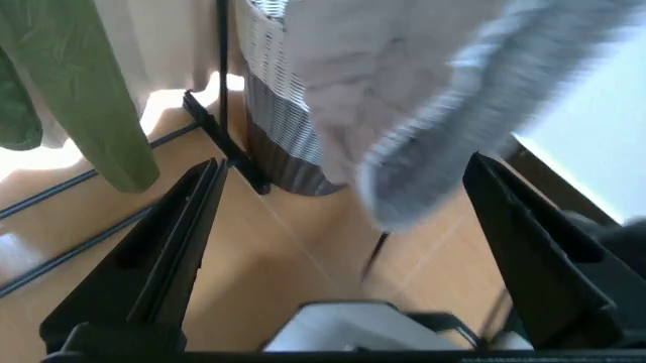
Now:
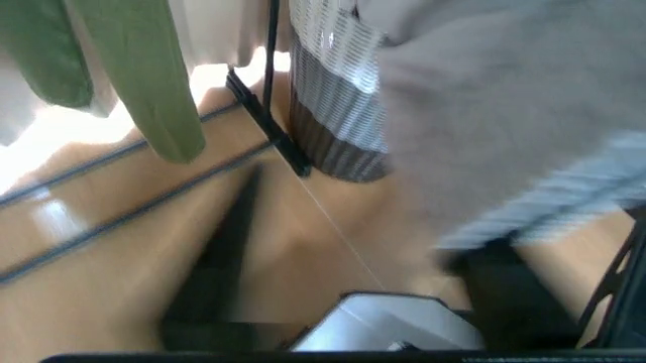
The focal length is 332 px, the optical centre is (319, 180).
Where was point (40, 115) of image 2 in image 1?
out of view
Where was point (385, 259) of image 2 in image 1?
[344, 268]
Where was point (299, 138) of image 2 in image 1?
[257, 157]
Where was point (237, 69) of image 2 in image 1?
[194, 93]
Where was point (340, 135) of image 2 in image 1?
[294, 153]
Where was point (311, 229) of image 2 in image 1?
[272, 244]
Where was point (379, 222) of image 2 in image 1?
[337, 233]
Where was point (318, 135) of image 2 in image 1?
[274, 154]
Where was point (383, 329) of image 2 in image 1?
[337, 334]
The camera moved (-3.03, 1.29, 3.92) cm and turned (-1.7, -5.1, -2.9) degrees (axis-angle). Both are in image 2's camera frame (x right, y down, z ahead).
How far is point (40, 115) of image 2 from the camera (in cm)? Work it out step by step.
In image 1: out of view, so can't triangulate
Estimated depth ≈ 72.5 cm
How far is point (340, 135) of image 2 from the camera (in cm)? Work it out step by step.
In image 1: (294, 153)
Lens distortion: small
Without the rotation = (294, 153) rotated by (1.7, 5.1, 2.9) degrees = (325, 143)
Disparity in x = 325 - 340 = -15 px
Pixels from centre = 325 - 319 = 6 px
Depth = (focal length · move right - pixels from centre · move ahead) / disparity = (332 · (-3.03) - 6 · 3.92) / (-15) = (-1005.96 - 23.52) / (-15) = -1029.48 / (-15) = 68.6 cm
